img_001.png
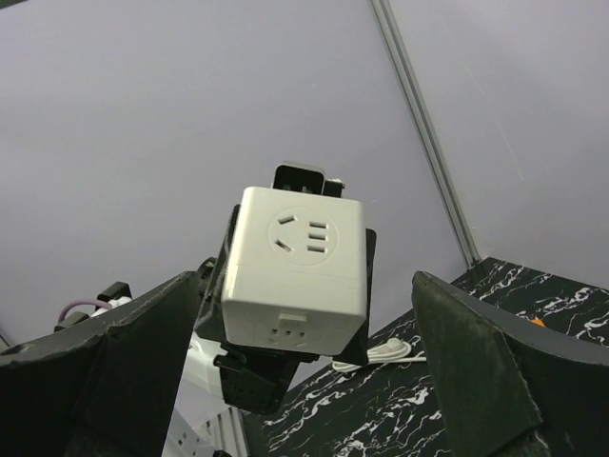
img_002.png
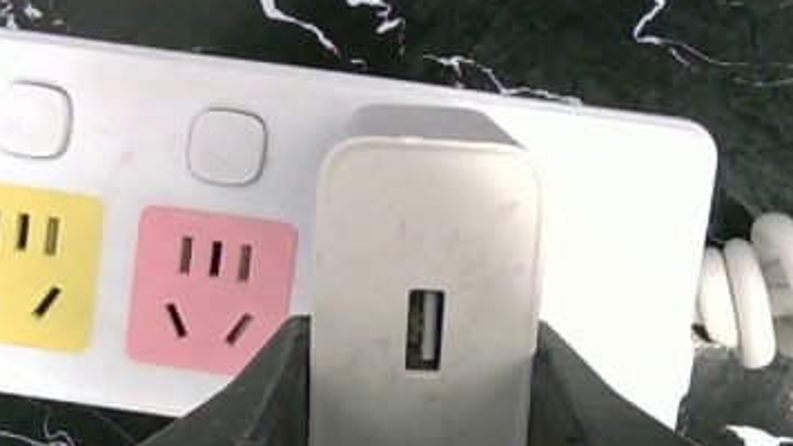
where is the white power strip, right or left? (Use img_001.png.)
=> right
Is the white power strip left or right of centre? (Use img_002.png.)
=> left
